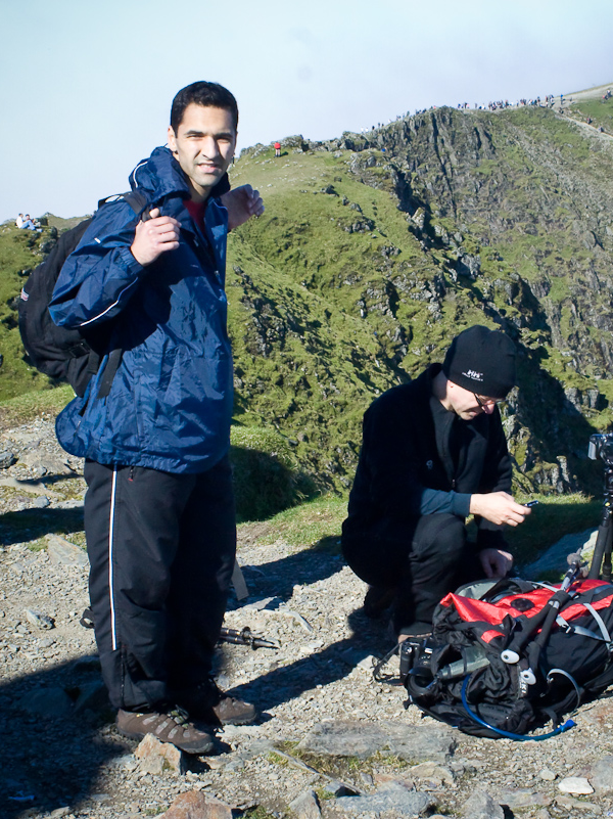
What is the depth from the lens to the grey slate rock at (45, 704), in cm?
406.6
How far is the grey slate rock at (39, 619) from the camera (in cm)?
546.7
